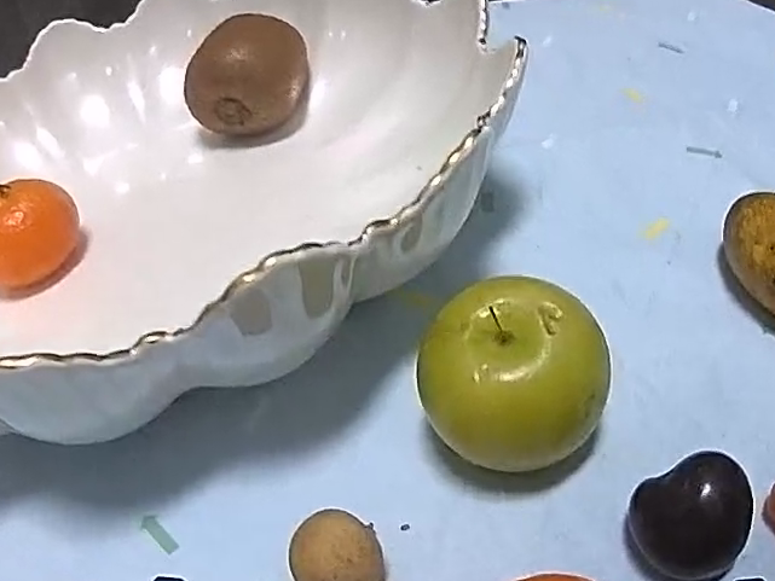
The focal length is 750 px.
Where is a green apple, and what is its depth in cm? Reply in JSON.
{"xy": [514, 365], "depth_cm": 16.9}
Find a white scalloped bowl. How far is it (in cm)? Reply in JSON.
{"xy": [387, 157], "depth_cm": 28.6}
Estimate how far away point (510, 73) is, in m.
0.21
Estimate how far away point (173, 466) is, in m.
0.20
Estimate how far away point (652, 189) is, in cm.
27.4
